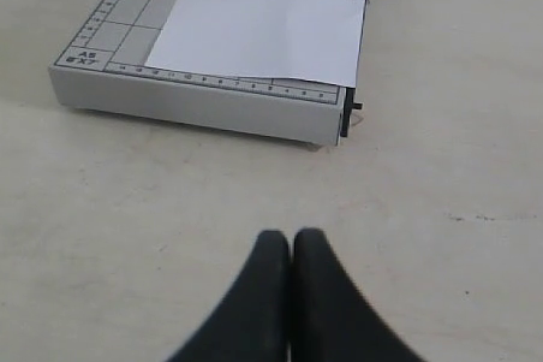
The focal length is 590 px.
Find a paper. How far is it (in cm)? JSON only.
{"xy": [230, 27], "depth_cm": 39.3}
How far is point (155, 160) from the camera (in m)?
0.35
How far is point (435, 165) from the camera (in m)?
0.36
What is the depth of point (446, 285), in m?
0.30
